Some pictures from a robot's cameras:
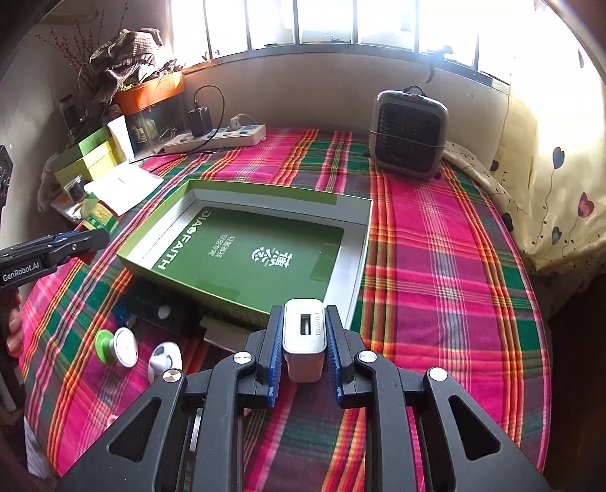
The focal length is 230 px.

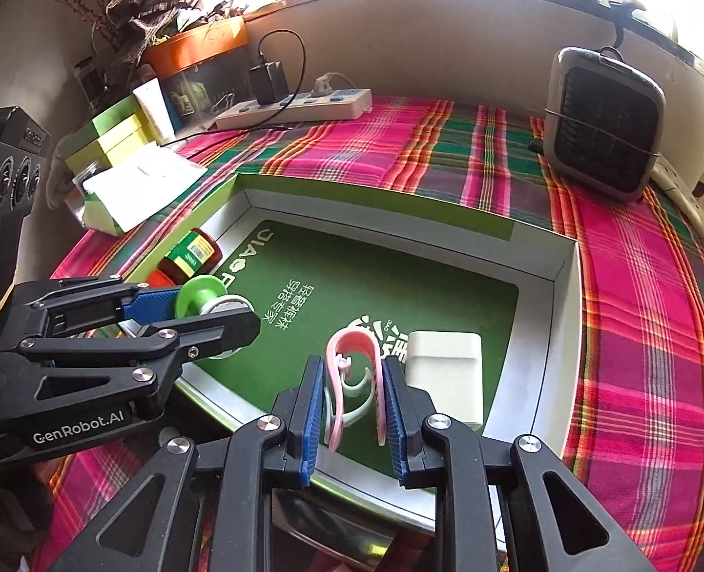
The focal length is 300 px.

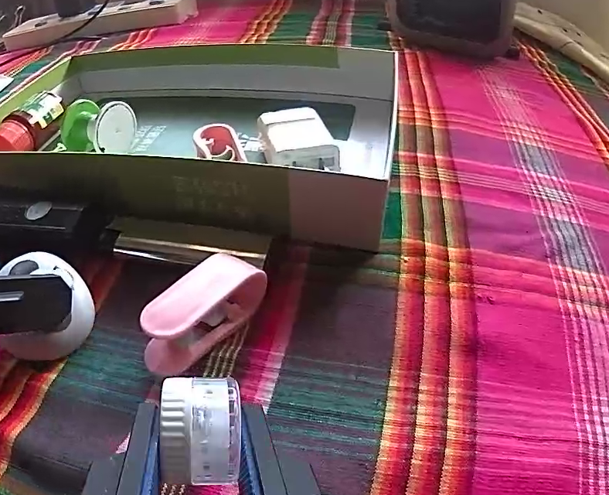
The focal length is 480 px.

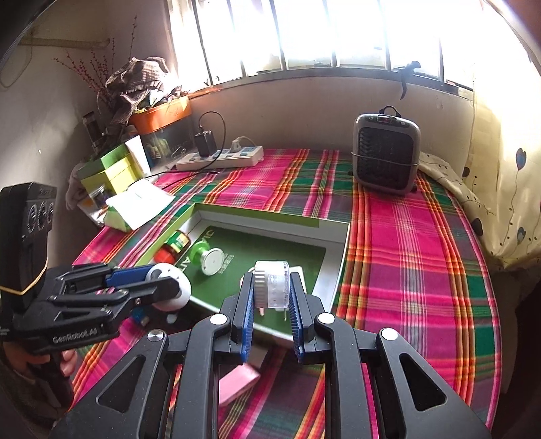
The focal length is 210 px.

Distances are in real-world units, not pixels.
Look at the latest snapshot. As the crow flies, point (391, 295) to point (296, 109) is 0.511 metres.
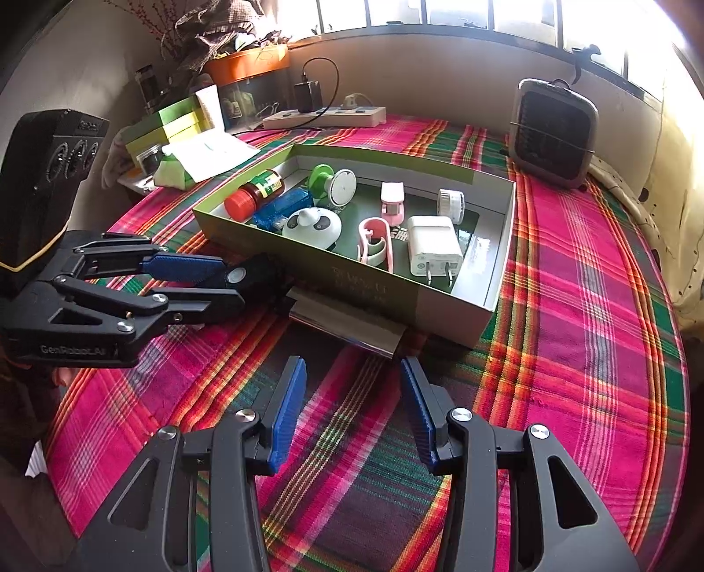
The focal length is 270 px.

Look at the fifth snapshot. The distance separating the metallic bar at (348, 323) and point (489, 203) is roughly 0.170 metres.
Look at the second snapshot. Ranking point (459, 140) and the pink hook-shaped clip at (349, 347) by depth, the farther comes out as point (459, 140).
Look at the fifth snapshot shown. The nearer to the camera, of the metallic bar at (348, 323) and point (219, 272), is the metallic bar at (348, 323).
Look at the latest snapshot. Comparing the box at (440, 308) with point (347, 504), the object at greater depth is the box at (440, 308).
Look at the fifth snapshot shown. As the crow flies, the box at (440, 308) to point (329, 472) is 0.094 metres.
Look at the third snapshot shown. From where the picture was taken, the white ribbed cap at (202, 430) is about 0.100 metres away.
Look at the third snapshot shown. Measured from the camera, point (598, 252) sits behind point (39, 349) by 0.052 metres.
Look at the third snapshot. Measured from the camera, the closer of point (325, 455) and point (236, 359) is point (325, 455).
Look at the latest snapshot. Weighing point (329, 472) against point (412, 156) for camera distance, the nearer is point (329, 472).
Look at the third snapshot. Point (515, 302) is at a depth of 0.176 metres.
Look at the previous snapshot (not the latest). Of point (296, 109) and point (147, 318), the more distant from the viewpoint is point (296, 109).
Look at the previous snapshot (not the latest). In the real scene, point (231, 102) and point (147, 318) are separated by 0.638 metres, point to point.
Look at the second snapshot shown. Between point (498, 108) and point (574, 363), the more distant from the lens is point (498, 108).
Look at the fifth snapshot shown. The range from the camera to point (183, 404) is 0.129 metres.
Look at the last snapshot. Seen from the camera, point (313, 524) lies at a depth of 0.087 metres.
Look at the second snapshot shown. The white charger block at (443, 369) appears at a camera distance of 0.112 metres.
